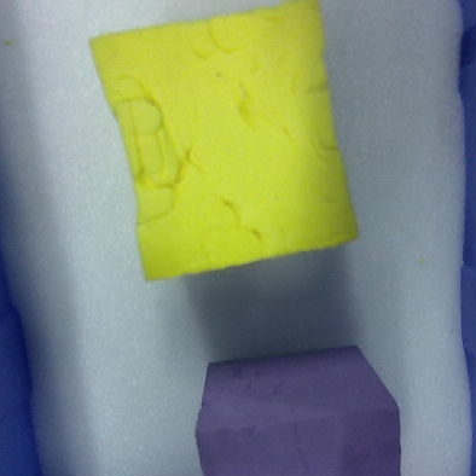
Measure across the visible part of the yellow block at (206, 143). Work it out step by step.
Actual size ≈ 5.3 cm
Opposite edges: (128, 158), (333, 120)
Apparent size = √((333 - 128)² + (158 - 120)²) = 208 px
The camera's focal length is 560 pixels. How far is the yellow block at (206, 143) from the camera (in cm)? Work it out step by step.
Distance = focal length × actual size / apparent size = 560 × 5.3 / 208 = 14.3 cm
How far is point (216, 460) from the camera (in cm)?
16.0
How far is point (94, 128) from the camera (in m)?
0.194
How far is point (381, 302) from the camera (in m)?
0.213
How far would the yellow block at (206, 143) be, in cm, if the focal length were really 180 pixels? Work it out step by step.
Distance = focal length × actual size / apparent size = 180 × 5.3 / 208 = 4.6 cm
